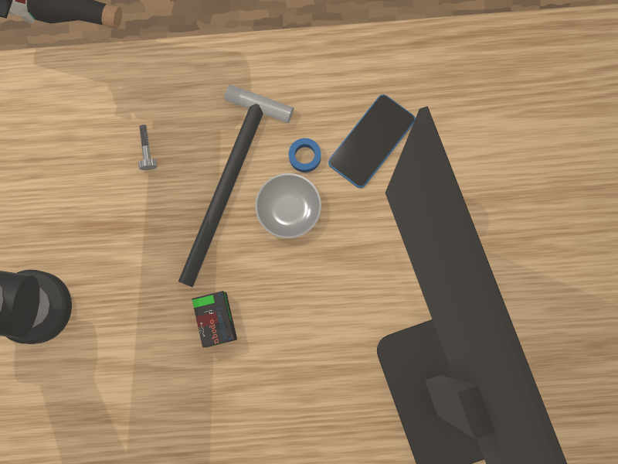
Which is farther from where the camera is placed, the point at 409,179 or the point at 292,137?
the point at 292,137

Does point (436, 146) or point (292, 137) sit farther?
point (292, 137)

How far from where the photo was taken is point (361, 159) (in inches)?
45.06

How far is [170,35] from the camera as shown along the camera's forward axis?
208.6cm

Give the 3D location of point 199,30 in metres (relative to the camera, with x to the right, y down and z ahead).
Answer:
(-0.319, -0.586, 2.087)

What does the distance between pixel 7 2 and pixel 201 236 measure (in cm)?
42.1

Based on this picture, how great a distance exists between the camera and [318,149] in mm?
1137

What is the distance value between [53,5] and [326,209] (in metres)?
0.491

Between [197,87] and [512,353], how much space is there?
74.5 cm

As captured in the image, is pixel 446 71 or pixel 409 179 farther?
pixel 446 71

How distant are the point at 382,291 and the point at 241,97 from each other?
38.2 centimetres

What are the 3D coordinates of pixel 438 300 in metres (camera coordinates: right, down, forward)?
(0.162, 0.085, 0.895)

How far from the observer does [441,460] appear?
42.12 inches

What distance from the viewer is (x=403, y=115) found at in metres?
1.154

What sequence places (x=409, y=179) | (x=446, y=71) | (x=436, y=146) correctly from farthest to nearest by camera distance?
1. (x=446, y=71)
2. (x=409, y=179)
3. (x=436, y=146)

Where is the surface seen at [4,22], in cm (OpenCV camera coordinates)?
(-89.5, -61.6, 210.3)

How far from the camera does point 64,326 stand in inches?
43.89

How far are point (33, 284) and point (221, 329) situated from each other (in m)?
0.272

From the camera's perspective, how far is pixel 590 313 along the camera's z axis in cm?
110.8

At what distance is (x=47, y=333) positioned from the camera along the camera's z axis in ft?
3.563

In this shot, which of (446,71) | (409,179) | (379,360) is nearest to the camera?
(409,179)

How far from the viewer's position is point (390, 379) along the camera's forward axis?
1090 mm

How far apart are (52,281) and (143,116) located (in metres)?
0.300
